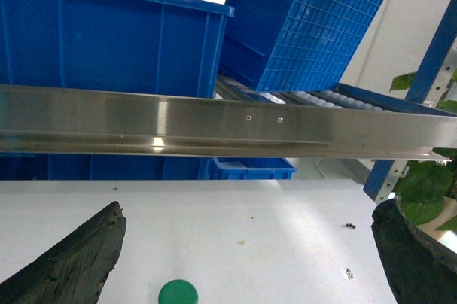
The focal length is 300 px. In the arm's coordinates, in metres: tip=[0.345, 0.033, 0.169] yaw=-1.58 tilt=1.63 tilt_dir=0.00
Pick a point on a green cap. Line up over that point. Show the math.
Green cap: pixel (178, 296)
Spot straight below the gripper: below the picture
Offset right in the picture ~ -0.026 m
Offset up in the picture ~ 0.109 m
Picture right, in the arm's axes = (cos(yaw), sin(yaw)) = (cos(-1.58), sin(-1.58)) = (-0.009, -1.000)
Picture up, in the arm's axes = (-sin(yaw), cos(yaw)) = (1.000, -0.009)
Move = offset right * picture right + offset up * picture up = -0.026 * (-0.009, -1.000) + 0.109 * (1.000, -0.009) = (0.109, 0.025) m
Target = tip + move = (0.345, 0.033) + (0.109, 0.025) = (0.454, 0.058) m
Length of the move = sqrt(0.109**2 + 0.025**2) = 0.112 m
Lined up before the move (within 0.02 m)? 0.112 >= 0.02, so no
